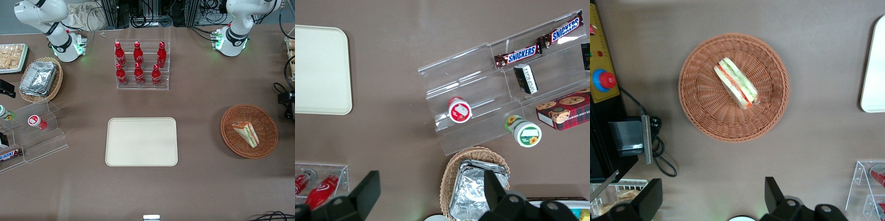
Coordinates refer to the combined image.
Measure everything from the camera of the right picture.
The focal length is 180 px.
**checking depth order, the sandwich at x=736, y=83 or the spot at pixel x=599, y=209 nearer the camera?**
sandwich at x=736, y=83

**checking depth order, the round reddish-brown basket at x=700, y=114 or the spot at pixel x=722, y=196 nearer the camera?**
round reddish-brown basket at x=700, y=114

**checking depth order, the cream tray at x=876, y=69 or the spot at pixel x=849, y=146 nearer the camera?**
cream tray at x=876, y=69

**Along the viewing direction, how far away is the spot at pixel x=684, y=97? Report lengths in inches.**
18.9

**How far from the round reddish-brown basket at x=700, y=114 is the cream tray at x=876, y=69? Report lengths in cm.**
51.0

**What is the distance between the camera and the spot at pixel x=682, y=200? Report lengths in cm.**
66.9

